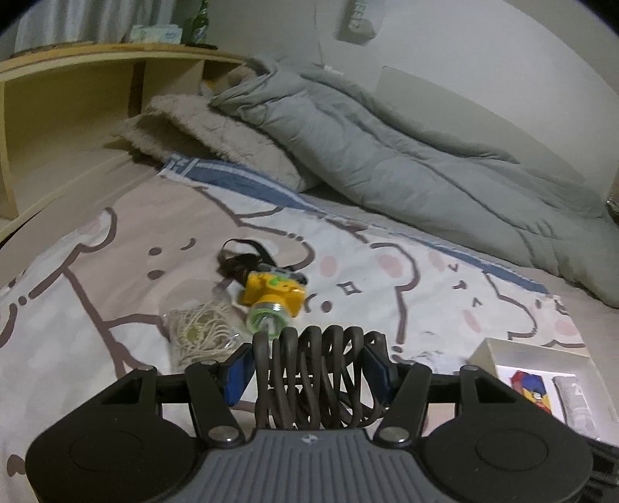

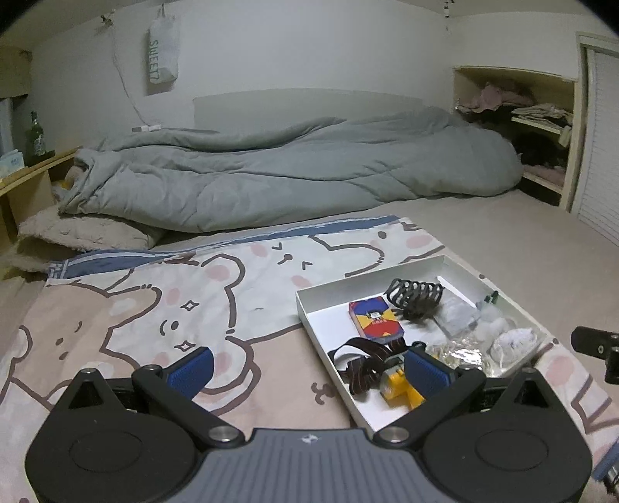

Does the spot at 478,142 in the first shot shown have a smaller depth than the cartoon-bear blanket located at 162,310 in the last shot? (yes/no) no
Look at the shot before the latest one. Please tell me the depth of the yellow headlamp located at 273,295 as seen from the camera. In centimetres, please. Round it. 33 centimetres
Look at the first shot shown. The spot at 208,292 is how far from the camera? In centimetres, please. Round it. 34 centimetres
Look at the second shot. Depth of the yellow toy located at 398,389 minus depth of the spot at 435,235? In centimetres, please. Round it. -42 centimetres
